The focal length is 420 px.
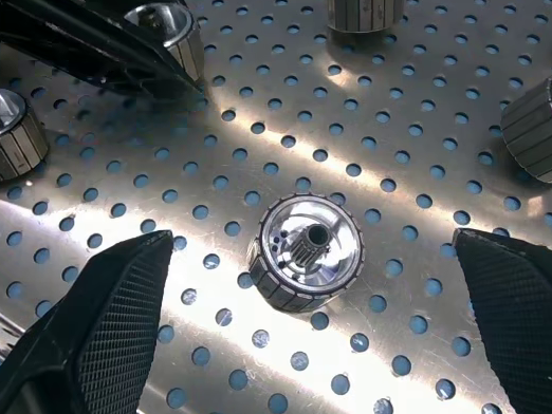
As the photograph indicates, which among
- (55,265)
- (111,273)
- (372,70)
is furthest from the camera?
(372,70)

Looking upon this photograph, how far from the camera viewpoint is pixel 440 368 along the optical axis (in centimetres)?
15.2

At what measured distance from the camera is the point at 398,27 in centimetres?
22.7

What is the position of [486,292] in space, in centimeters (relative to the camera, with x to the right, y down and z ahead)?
(4.5, 1.8, 9.1)

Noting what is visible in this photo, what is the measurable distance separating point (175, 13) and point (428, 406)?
0.193 metres

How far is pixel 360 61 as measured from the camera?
0.217m

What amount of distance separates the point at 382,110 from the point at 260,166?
67mm

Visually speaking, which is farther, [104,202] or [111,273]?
[104,202]

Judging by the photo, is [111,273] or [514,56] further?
[514,56]

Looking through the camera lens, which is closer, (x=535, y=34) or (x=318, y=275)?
(x=318, y=275)

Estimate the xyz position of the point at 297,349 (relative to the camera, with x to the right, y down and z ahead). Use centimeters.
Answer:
(0.8, 5.2, 15.4)

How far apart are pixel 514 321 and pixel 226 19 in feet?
0.685

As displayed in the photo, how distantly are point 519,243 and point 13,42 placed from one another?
0.177 meters

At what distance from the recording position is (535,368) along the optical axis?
7.4 centimetres

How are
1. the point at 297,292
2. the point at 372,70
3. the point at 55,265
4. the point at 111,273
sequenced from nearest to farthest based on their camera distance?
the point at 111,273
the point at 297,292
the point at 55,265
the point at 372,70

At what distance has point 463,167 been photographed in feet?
0.621

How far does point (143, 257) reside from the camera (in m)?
0.085

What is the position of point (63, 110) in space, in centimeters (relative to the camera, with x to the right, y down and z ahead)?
(-10.4, -4.8, 20.1)

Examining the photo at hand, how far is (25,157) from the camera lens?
177 millimetres

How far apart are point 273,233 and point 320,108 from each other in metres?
0.086

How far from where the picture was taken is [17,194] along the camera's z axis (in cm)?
18.2

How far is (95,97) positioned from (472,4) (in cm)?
21.2

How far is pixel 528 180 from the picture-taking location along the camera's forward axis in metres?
0.187
